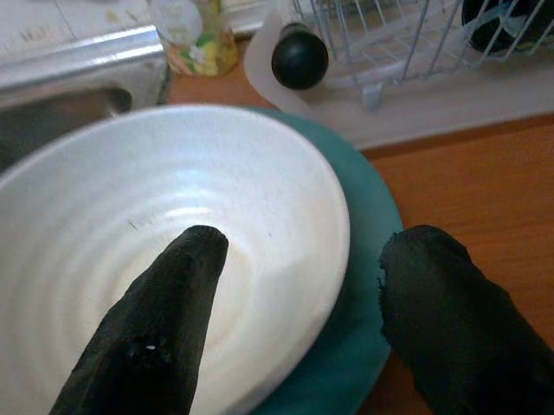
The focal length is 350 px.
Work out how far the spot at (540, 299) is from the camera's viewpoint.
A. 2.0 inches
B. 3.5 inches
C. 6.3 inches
C
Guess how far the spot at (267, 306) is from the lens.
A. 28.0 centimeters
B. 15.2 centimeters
B
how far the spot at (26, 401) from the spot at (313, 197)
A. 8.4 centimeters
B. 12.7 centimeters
B
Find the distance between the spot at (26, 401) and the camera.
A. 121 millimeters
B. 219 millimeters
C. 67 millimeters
A
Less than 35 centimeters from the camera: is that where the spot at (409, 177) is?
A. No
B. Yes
B
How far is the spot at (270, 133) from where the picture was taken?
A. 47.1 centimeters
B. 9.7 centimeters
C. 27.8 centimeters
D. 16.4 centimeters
D
